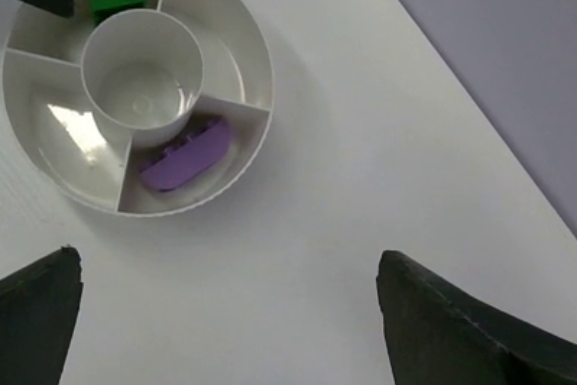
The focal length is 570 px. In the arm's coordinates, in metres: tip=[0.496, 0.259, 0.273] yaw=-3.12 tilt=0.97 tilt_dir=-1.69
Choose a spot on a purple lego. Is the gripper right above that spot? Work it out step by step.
Purple lego: at (201, 146)
Where the gripper would land: (169, 247)
Offset right in the image ≈ 0.014 m
Offset up in the image ≈ 0.062 m
Image right, in the arm's axes = (cos(yaw), sin(yaw)) = (cos(-3.12), sin(-3.12)) = (-1.000, -0.022)
Image up, in the arm's axes = (-sin(yaw), cos(yaw)) = (0.022, -1.000)
Move = offset right * image right + offset up * image up = 0.014 * (-1.000, -0.022) + 0.062 * (0.022, -1.000) = (-0.013, -0.062) m
Target = tip + move = (0.496, 0.259) + (-0.013, -0.062) = (0.483, 0.197) m
Distance to move = sqrt((-0.013)^2 + (-0.062)^2) = 0.063 m
Lined up (within 0.02 m)? 0.063 >= 0.02, so no
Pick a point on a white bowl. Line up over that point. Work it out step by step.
White bowl: at (93, 158)
Where the gripper would land: (169, 247)
Offset right in the image ≈ -0.052 m
Offset up in the image ≈ 0.058 m
Image right, in the arm's axes = (cos(yaw), sin(yaw)) = (cos(-3.12), sin(-3.12)) = (-1.000, -0.022)
Image up, in the arm's axes = (-sin(yaw), cos(yaw)) = (0.022, -1.000)
Move = offset right * image right + offset up * image up = -0.052 * (-1.000, -0.022) + 0.058 * (0.022, -1.000) = (0.053, -0.057) m
Target = tip + move = (0.496, 0.259) + (0.053, -0.057) = (0.549, 0.202) m
Distance to move = sqrt(0.053^2 + (-0.057)^2) = 0.078 m
Lined up before the move (within 0.02 m)? 0.078 >= 0.02, so no
